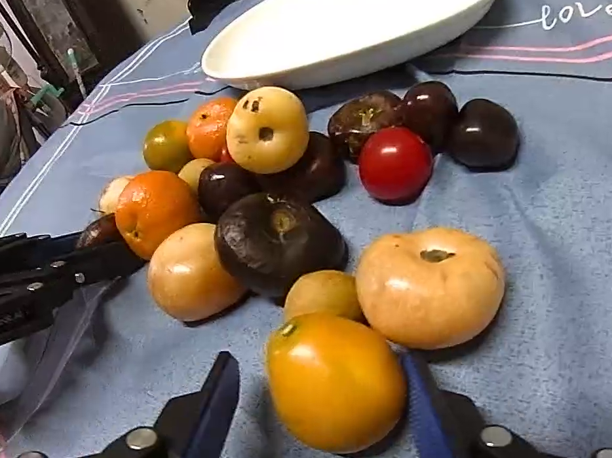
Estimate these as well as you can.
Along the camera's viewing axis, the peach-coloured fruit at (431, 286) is 10 cm out.
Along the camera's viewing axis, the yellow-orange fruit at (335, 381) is 10 cm out.
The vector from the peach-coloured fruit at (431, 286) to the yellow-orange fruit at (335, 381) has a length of 4 cm.
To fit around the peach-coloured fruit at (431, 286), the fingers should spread 4 cm.
